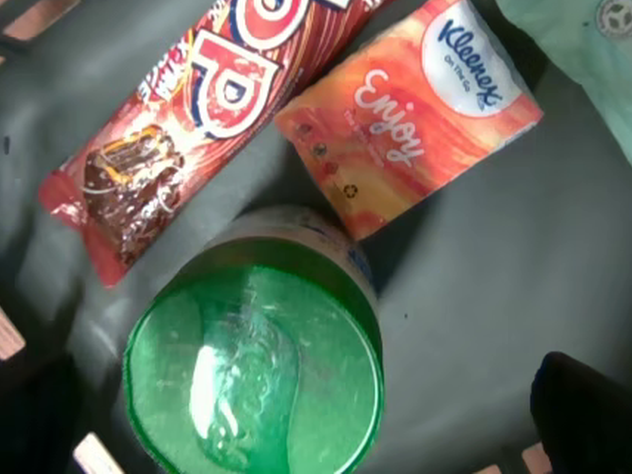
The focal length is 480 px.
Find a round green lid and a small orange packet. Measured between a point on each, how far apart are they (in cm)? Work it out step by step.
Round green lid: at (254, 375), depth ≈ 11.4 cm
Small orange packet: at (424, 104), depth ≈ 15.1 cm
Difference in the image plane ≈ 8.8 cm
Depth difference = 15.1 − 11.4 = 3.7 cm
Distance = √(difference in the image plane² + depth difference²) = √(8.8² + 3.7²) = 9.5 cm
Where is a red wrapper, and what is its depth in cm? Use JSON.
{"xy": [284, 21], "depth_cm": 16.0}
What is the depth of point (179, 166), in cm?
17.6
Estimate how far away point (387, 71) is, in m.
0.151
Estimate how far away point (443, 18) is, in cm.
14.8
